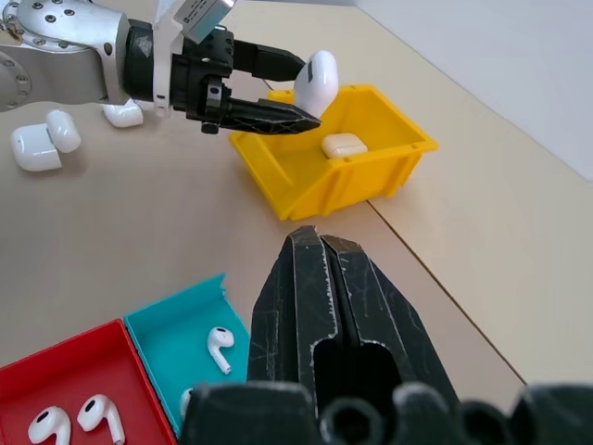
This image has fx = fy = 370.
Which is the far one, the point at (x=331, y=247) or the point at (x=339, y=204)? the point at (x=339, y=204)
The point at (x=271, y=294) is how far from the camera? approximately 2.7 inches
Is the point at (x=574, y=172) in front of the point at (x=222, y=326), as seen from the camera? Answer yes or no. no
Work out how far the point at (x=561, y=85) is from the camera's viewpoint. approximately 21.0 inches
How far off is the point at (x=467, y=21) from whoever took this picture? approximately 24.2 inches
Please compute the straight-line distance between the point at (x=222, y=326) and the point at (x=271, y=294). approximately 8.2 inches
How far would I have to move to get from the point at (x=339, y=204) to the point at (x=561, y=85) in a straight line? approximately 16.8 inches
